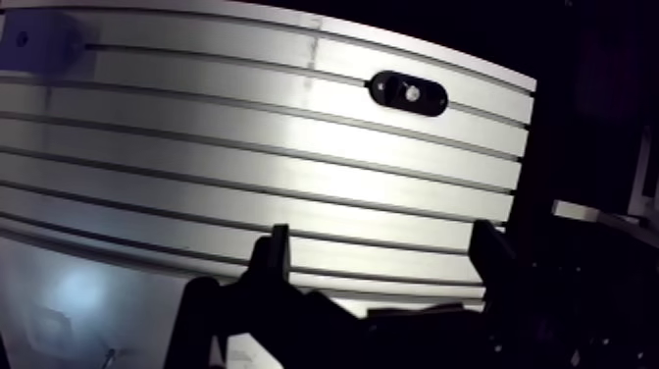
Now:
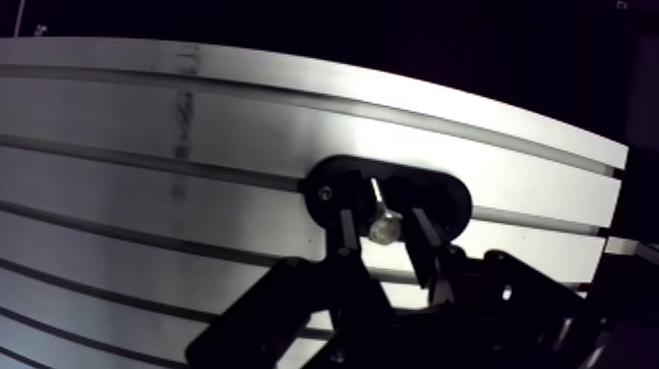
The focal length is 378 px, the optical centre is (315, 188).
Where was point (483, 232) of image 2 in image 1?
[455, 115]
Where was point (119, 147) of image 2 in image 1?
[275, 61]
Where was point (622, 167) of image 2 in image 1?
[533, 90]
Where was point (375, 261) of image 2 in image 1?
[402, 125]
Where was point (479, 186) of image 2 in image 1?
[451, 91]
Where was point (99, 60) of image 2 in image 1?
[265, 17]
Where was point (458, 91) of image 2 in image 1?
[439, 46]
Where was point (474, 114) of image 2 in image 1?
[446, 56]
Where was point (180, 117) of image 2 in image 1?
[311, 48]
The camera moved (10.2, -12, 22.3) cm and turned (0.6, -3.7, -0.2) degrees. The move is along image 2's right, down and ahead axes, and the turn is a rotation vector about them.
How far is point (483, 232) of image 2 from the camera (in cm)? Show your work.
Same point in image 1: (455, 115)
Lens distortion: too large to triangulate
Depth ≈ 23.3 cm
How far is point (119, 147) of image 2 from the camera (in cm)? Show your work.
Same point in image 1: (275, 61)
Lens distortion: too large to triangulate
Depth ≈ 20.9 cm
